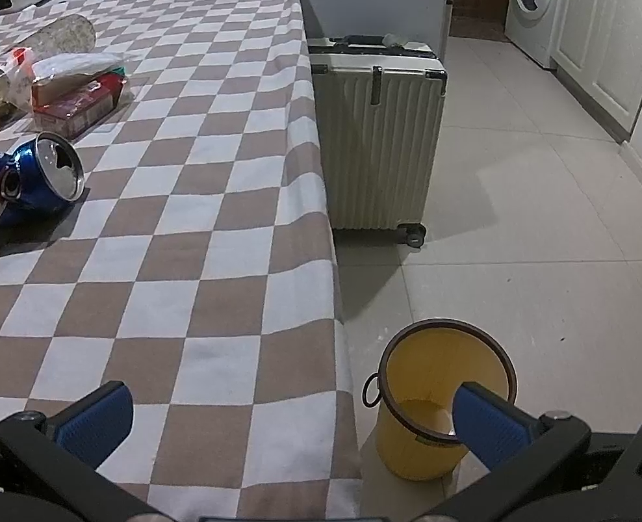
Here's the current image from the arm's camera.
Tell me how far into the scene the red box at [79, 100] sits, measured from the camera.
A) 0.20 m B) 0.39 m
B) 0.39 m

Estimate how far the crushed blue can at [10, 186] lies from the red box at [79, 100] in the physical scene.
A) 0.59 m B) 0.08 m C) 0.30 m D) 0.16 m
D) 0.16 m

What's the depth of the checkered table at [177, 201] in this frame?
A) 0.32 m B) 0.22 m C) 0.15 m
A) 0.32 m

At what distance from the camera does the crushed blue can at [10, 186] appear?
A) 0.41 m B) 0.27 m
B) 0.27 m

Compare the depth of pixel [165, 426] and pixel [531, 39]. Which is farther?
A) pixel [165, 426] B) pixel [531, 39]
B) pixel [531, 39]

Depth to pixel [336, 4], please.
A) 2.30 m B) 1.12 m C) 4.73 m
B) 1.12 m

